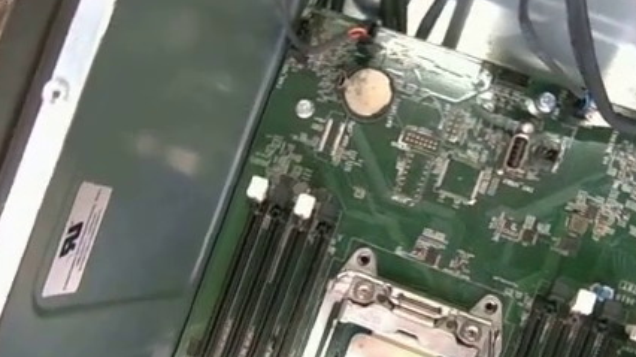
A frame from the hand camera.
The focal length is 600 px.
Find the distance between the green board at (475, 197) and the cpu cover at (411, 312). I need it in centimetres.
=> 5.5 cm
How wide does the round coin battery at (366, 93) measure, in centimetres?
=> 2.2 cm
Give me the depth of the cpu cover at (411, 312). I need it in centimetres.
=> 24.3 cm
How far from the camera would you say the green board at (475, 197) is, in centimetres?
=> 24.7 cm
